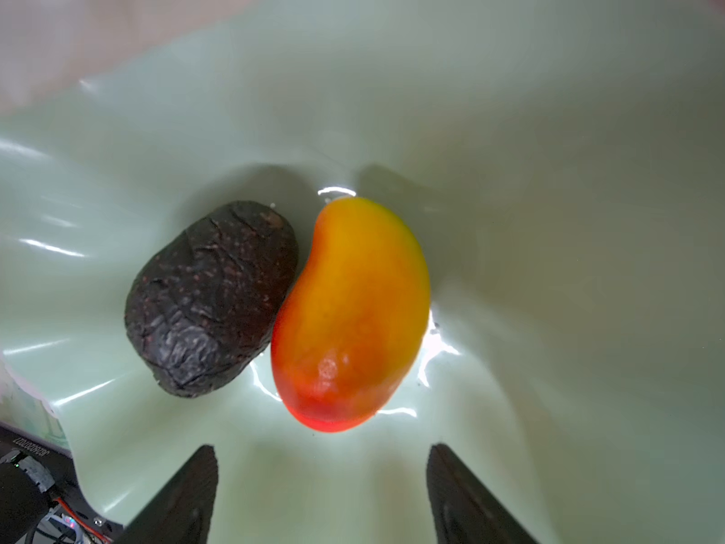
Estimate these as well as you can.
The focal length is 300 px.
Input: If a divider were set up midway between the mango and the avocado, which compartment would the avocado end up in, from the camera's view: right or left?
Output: Left
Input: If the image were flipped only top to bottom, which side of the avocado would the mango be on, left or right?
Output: Right
